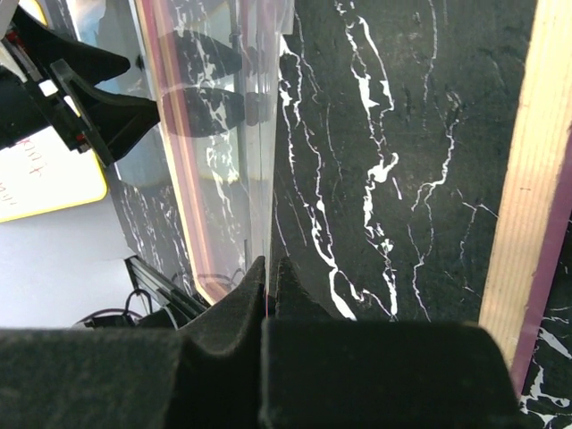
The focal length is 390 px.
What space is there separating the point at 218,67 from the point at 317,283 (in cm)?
17.6

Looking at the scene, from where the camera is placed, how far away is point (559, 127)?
0.11m

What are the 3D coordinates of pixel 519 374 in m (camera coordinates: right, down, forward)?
(0.097, 0.067, 0.158)

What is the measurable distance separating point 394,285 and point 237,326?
0.487 feet

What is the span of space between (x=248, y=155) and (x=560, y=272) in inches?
8.50

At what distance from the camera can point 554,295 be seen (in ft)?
0.47

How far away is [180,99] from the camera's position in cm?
35.7

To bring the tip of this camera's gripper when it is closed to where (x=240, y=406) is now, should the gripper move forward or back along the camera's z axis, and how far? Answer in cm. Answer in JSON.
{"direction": "back", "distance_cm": 9.1}

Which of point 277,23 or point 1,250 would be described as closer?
point 277,23

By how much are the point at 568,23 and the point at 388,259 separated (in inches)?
5.10

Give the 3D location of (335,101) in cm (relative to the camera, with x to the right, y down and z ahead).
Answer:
(2.6, -5.9, 20.4)

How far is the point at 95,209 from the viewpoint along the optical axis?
86.0 centimetres

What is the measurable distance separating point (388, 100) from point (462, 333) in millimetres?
158

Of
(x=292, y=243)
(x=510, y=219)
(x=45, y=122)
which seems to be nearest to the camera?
(x=510, y=219)

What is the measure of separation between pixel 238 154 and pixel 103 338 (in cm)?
28.3

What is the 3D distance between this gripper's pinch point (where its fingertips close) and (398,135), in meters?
0.09

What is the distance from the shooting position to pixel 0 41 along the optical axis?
0.891ft

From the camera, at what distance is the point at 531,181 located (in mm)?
121

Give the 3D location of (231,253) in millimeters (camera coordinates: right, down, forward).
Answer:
(-53, 38, 384)

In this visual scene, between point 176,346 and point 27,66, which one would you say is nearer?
point 176,346

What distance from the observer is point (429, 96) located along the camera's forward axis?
0.16 meters

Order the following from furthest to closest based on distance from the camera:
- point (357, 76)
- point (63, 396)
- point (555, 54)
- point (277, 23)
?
point (277, 23) → point (357, 76) → point (555, 54) → point (63, 396)

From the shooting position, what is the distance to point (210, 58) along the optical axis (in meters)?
0.30

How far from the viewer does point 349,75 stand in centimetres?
19.0

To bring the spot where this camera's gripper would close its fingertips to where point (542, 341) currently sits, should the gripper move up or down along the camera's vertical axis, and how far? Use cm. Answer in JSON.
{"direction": "down", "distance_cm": 3.1}

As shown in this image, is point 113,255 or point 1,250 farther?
point 113,255

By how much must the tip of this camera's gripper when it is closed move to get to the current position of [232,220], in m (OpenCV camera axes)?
(-0.043, -0.014, 0.210)
